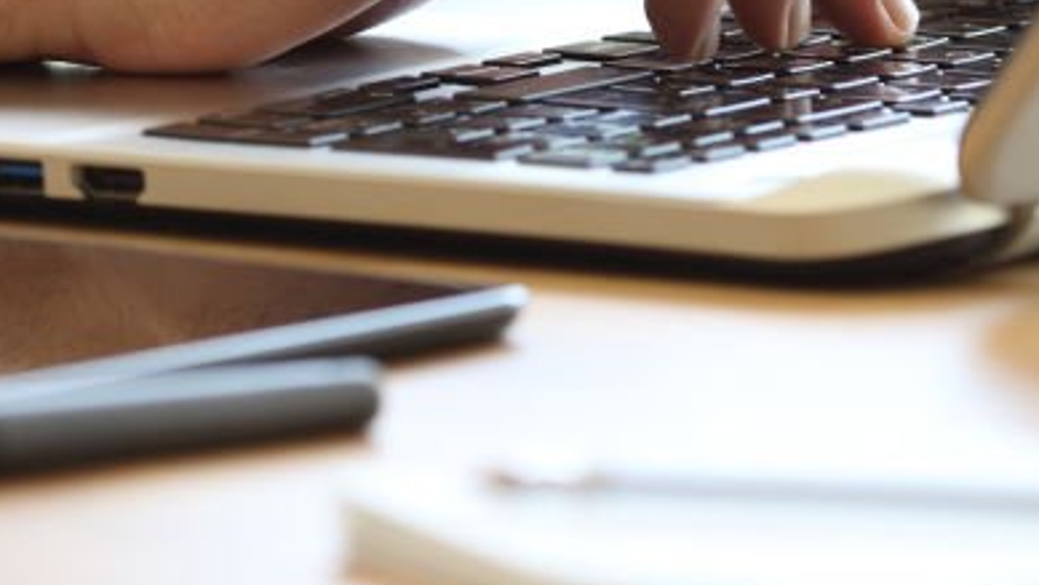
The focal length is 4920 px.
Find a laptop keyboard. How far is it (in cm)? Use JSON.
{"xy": [658, 97], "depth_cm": 87.2}
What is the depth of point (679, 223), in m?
0.771
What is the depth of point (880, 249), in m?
0.758
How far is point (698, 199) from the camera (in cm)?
76.9
